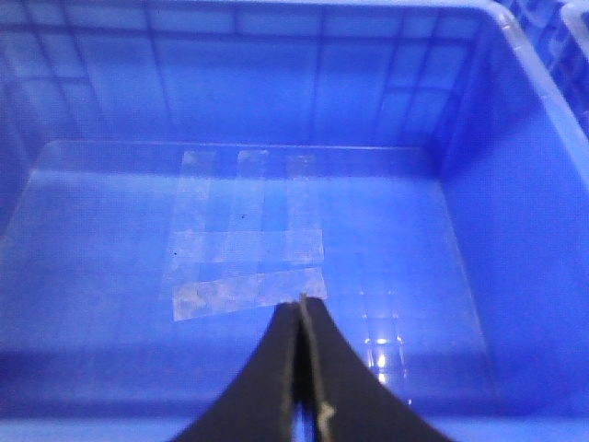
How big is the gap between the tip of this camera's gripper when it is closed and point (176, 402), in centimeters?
21.7

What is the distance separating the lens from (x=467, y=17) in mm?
348

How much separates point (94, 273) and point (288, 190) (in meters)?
0.179

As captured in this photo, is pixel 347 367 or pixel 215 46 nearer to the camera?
pixel 347 367

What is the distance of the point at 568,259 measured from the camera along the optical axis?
26.0cm

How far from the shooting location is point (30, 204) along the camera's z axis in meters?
0.398

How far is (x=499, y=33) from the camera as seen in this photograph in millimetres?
331

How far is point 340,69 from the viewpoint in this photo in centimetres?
38.1

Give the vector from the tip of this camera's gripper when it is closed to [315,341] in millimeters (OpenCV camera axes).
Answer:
(3, -6, -27)

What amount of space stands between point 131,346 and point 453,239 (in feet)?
0.900

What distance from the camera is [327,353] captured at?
0.285 ft

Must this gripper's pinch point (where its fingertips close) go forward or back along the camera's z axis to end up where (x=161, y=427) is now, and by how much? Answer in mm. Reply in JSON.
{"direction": "forward", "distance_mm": 48}

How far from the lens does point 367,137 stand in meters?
0.447

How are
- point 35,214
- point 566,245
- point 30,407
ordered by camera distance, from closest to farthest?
point 566,245, point 30,407, point 35,214

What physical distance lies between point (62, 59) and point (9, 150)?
3.56 inches

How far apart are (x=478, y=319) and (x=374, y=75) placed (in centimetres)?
21.5

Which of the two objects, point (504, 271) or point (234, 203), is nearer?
point (504, 271)

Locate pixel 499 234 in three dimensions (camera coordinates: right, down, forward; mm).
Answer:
(147, 17, 332)

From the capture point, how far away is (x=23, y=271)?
0.355 meters

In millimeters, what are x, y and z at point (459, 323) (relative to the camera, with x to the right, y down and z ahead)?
(124, 86, 347)

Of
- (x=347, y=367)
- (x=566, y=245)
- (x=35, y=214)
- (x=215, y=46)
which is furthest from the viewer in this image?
(x=35, y=214)

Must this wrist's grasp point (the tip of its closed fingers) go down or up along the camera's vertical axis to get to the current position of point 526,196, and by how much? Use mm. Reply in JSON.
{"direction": "up", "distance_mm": 42}

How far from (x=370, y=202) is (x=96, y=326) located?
24.9 cm

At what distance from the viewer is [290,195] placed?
41.9 centimetres

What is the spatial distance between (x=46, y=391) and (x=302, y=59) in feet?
1.000

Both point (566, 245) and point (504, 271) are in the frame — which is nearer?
point (566, 245)

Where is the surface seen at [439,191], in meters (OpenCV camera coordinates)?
(0.134, -0.019, 0.429)
